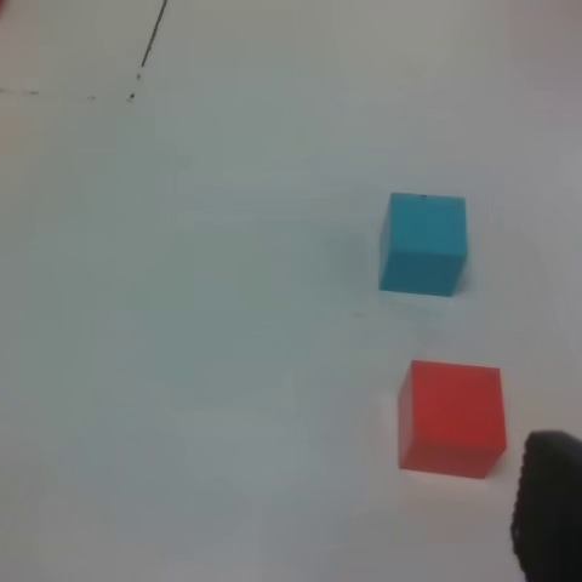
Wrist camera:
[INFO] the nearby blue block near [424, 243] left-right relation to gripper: Right
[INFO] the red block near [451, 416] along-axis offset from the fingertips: 18.7 cm
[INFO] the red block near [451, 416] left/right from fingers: Right 11.9 cm
